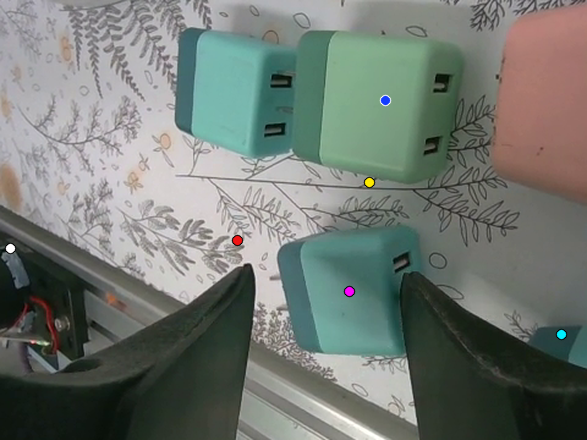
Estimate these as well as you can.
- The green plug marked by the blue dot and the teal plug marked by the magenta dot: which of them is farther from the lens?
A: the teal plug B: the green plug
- A
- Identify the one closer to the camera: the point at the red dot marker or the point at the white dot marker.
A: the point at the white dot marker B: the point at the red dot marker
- B
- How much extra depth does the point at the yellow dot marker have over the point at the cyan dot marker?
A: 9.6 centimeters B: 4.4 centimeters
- B
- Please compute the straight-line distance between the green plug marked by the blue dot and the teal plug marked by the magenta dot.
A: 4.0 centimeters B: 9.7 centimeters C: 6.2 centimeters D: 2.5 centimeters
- C
